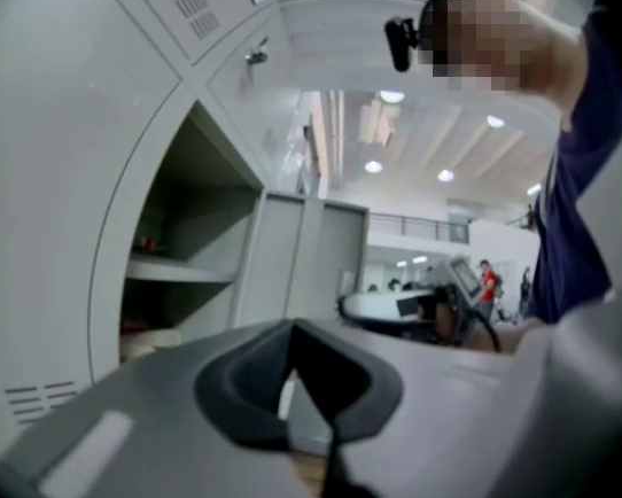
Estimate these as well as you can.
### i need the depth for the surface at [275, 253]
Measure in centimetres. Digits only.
36.6

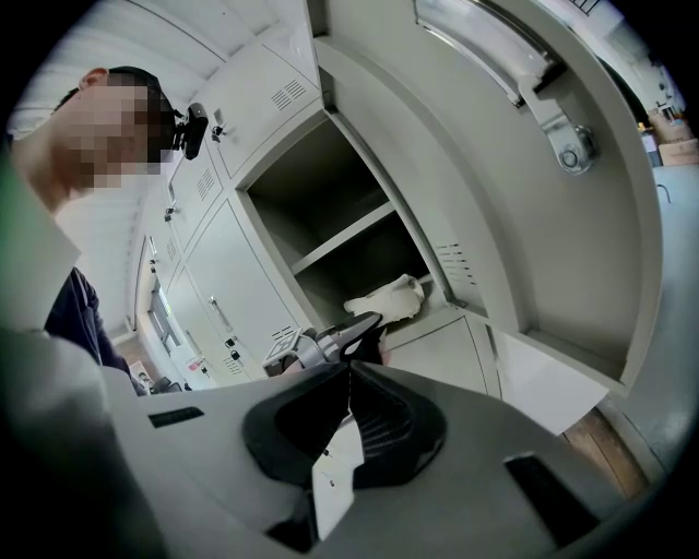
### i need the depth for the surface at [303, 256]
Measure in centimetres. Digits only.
45.4

